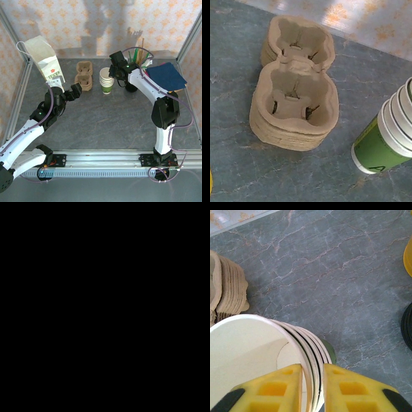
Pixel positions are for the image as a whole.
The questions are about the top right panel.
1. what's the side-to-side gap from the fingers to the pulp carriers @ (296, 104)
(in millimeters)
left: 52 mm
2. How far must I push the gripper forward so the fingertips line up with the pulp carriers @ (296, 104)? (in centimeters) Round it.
23 cm
